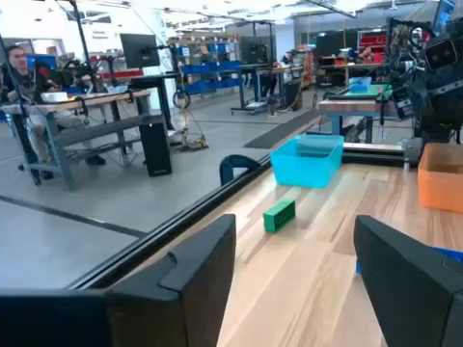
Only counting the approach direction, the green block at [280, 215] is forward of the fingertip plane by 349 millimeters.
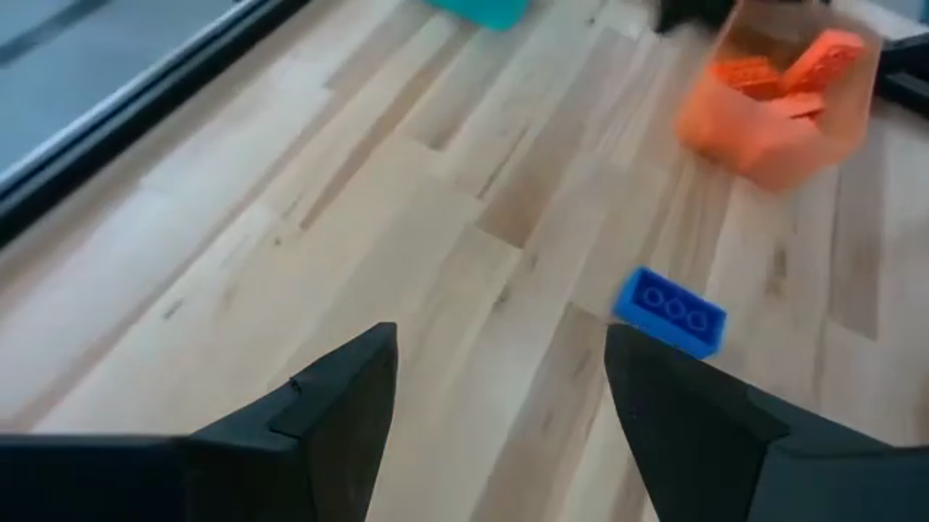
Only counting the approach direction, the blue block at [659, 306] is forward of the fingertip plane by 187 millimeters.
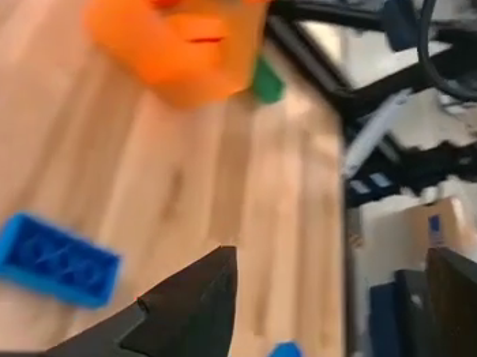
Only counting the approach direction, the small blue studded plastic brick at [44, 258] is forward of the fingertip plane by 116 millimeters.
